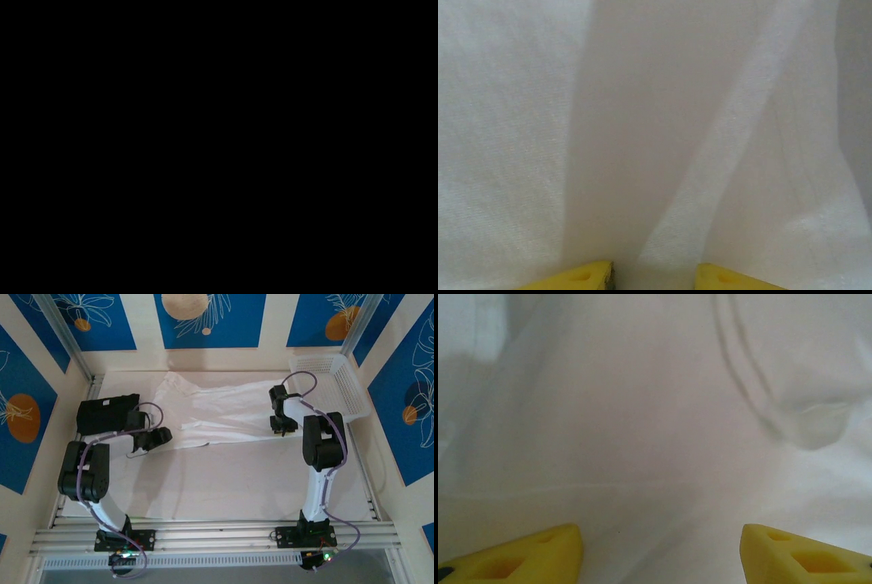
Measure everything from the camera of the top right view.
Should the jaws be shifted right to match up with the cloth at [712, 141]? Yes
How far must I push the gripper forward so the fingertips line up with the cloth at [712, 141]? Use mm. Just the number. 16
